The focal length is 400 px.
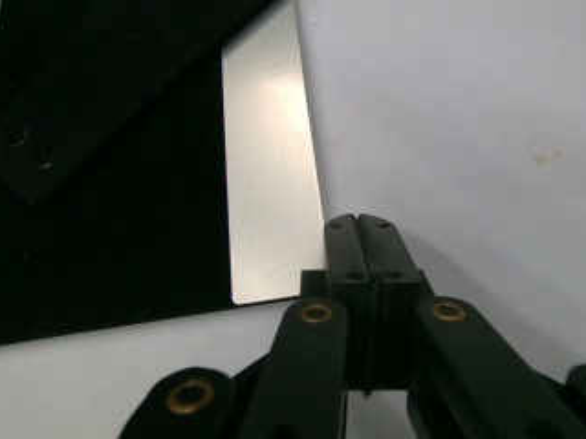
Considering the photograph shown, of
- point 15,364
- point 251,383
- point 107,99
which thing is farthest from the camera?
point 107,99

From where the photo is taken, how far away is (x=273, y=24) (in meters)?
0.16

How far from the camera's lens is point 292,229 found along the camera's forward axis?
4.92 inches

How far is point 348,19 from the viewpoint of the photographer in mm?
148

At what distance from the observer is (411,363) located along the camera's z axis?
2.97 inches

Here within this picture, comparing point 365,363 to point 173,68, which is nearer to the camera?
point 365,363

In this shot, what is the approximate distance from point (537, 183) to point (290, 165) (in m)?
0.08

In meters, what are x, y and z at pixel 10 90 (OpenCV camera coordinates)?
(-0.115, -0.053, 0.171)

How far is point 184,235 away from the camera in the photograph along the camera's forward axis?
0.13 m

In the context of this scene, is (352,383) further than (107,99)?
No

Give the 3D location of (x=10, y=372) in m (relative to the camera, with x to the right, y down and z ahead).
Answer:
(-0.089, 0.048, 0.132)

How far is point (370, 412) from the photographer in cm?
8.3

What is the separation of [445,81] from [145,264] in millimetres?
115

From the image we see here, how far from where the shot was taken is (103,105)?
15.3 cm

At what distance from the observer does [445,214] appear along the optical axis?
11.6 centimetres

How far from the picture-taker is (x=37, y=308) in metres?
0.13

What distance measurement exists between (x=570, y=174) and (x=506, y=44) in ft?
0.17

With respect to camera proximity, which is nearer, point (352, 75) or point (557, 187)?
point (557, 187)

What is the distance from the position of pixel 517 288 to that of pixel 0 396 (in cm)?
15.8

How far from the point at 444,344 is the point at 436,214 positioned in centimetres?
6.3

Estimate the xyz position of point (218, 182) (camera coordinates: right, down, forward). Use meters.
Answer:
(-0.024, -0.012, 0.134)

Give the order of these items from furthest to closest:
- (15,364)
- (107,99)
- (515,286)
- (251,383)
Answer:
1. (107,99)
2. (15,364)
3. (515,286)
4. (251,383)

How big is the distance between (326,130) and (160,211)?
0.202 feet
